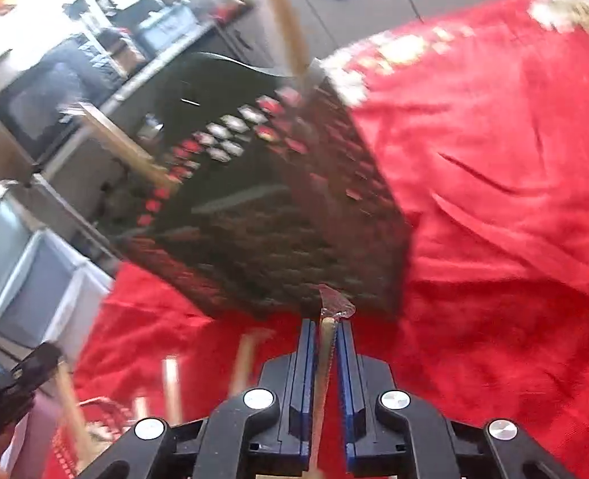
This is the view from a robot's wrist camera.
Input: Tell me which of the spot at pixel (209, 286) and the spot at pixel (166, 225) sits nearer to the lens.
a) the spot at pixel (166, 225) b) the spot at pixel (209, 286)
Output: a) the spot at pixel (166, 225)
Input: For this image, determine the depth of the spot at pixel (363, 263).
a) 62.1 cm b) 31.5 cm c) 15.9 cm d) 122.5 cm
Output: c) 15.9 cm
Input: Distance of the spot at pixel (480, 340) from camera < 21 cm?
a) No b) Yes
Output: b) Yes
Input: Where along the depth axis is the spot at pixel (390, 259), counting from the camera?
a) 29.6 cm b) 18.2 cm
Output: b) 18.2 cm
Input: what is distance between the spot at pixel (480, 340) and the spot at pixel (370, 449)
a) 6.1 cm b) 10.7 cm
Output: b) 10.7 cm
